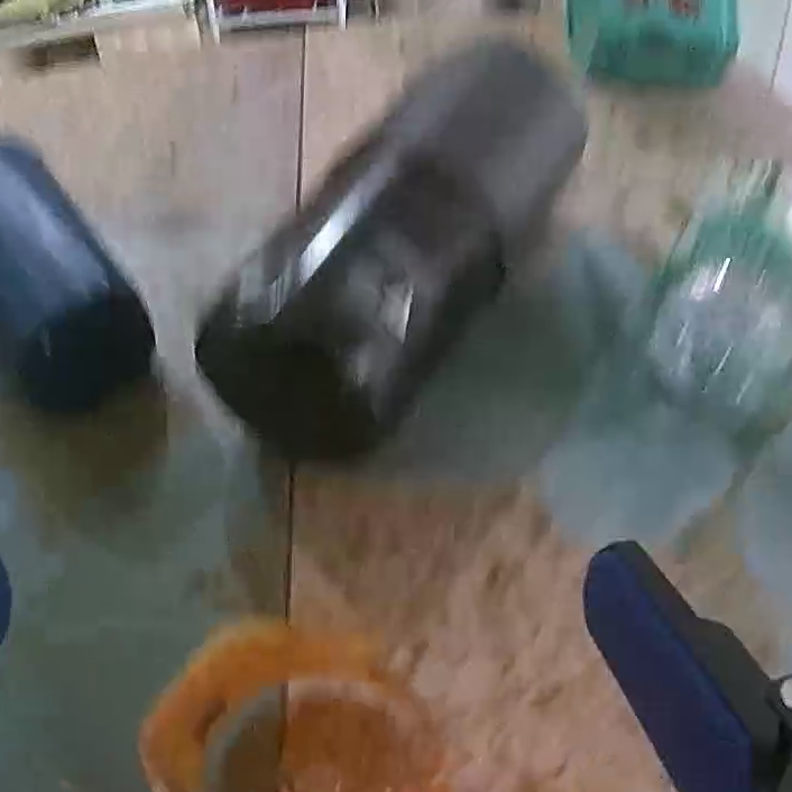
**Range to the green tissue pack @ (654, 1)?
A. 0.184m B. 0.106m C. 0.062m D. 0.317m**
D

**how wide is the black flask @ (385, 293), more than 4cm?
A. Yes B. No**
A

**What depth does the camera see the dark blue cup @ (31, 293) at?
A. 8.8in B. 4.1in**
A

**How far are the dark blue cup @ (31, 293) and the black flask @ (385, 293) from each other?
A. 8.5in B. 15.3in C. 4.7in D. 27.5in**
C

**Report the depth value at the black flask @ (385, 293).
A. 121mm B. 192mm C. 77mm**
B

